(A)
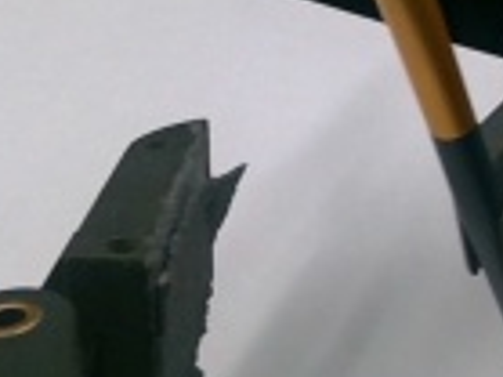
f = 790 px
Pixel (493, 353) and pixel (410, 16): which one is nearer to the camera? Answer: pixel (410, 16)
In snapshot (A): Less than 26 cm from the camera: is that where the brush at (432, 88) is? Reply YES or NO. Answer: YES
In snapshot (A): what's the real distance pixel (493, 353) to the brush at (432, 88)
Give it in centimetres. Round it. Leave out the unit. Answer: 21
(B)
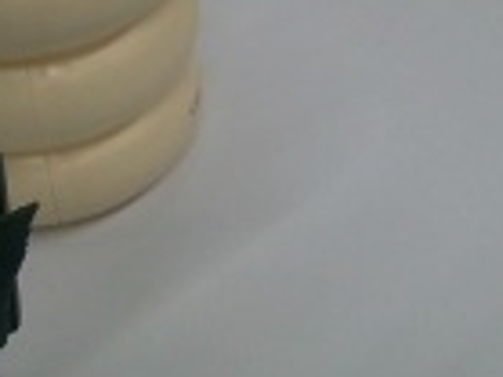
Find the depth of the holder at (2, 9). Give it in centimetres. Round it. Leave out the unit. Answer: 18
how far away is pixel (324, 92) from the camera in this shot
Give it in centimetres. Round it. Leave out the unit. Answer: 30
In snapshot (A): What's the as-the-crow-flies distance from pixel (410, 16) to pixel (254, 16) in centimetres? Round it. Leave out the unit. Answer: 41
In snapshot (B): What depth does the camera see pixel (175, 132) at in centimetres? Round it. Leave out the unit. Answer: 25
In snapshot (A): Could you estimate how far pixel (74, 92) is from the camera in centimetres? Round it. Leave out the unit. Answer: 41
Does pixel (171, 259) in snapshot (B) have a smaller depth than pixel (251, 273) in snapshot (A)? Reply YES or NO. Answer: YES
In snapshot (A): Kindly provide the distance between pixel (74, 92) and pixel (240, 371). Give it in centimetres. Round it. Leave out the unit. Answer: 19
